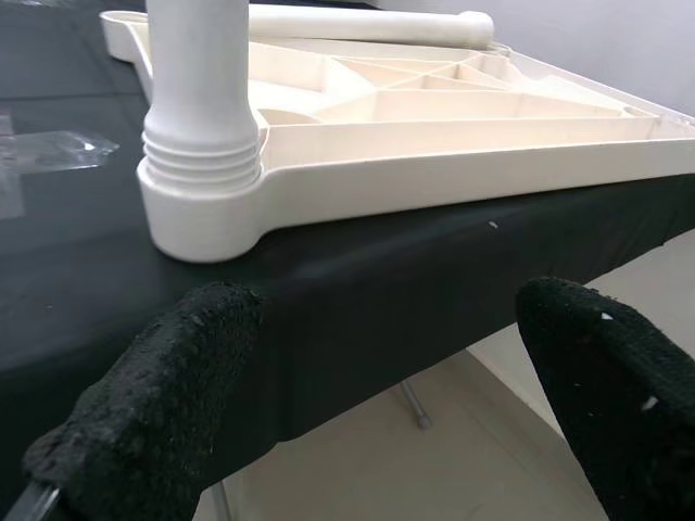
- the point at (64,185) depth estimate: 226 millimetres.
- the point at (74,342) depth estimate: 154 millimetres.
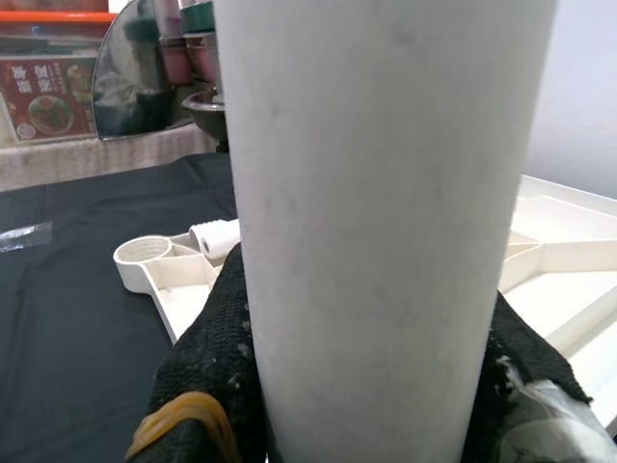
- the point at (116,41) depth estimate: 817 millimetres.
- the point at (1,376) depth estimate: 266 millimetres.
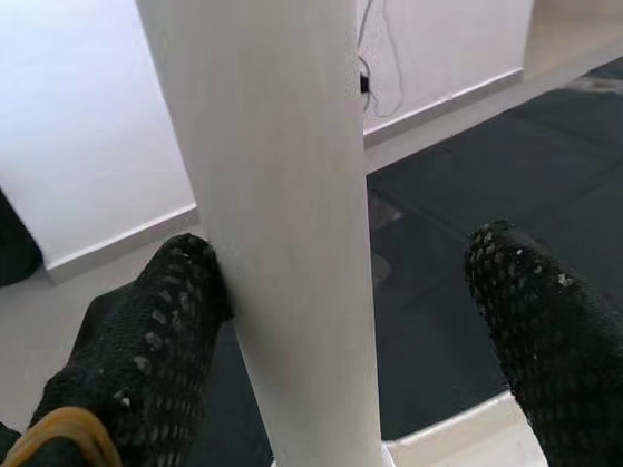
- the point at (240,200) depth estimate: 78 millimetres.
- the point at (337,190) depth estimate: 80 millimetres.
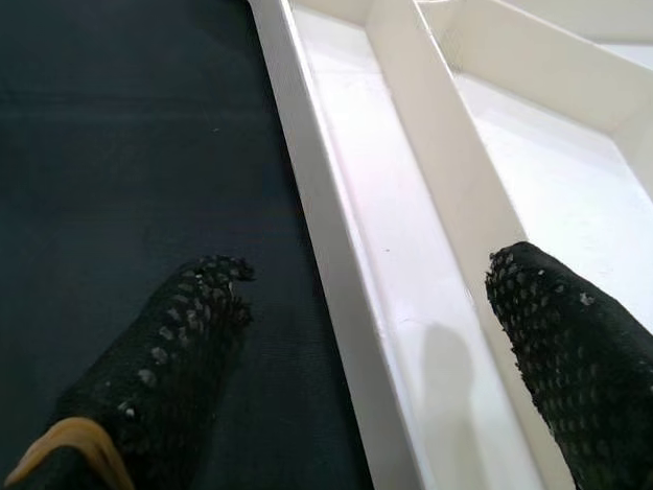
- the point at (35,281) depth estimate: 110 millimetres.
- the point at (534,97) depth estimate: 217 millimetres.
